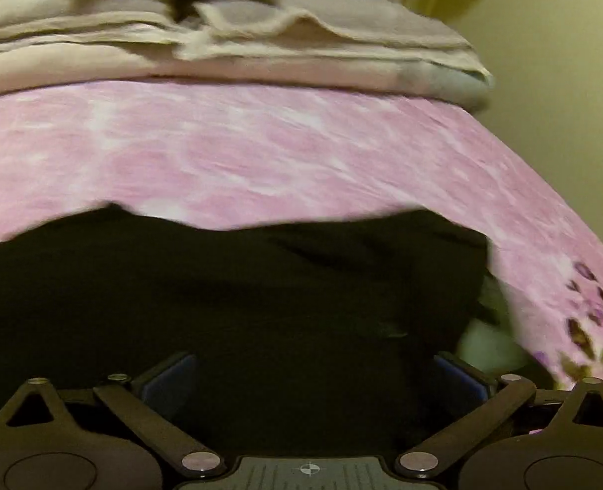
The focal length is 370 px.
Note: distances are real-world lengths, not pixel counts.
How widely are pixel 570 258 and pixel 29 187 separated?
2.435 ft

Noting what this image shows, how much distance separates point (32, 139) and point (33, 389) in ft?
1.478

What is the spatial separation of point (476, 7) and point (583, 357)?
6.443ft

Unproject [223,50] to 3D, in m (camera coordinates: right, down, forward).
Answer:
(-0.132, -0.334, 0.548)

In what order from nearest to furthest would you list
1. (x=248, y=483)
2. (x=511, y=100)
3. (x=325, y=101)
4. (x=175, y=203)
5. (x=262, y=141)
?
(x=248, y=483)
(x=175, y=203)
(x=262, y=141)
(x=325, y=101)
(x=511, y=100)

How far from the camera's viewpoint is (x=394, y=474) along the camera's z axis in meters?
0.052

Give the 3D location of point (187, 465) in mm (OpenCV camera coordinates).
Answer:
(-20, 39, 54)

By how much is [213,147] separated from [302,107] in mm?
223

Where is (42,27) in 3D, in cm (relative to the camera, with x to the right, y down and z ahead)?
(-43.7, -37.9, 41.8)

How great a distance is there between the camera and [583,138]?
112.5cm

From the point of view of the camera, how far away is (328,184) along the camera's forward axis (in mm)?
429

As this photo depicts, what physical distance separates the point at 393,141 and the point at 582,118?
1202mm

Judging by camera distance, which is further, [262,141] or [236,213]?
[262,141]

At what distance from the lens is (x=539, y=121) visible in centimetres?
132.8

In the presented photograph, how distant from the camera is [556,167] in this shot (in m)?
1.286

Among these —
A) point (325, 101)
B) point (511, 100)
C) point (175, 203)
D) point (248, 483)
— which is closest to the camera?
point (248, 483)

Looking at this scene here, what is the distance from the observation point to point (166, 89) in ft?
1.736

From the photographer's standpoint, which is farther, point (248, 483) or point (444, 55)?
point (444, 55)

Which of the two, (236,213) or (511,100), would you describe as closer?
(236,213)

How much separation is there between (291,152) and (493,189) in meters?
0.352

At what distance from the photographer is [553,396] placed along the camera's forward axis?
7.2cm

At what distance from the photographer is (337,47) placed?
643 millimetres

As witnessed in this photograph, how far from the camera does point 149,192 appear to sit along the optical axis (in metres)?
0.344
